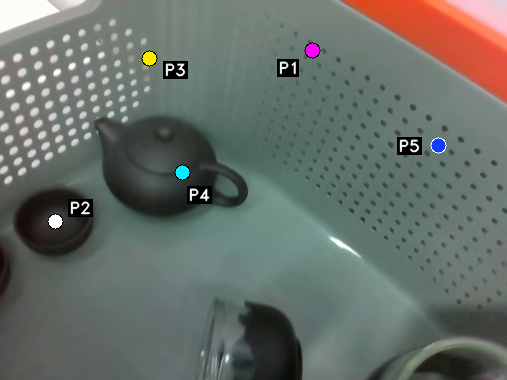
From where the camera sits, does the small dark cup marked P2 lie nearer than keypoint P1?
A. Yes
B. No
B
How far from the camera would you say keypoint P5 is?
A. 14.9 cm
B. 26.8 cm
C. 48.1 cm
B
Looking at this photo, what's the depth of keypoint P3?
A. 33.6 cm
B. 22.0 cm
A
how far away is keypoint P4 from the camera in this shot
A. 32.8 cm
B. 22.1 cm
A
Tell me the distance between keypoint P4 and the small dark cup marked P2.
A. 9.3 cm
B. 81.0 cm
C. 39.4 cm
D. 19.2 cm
A
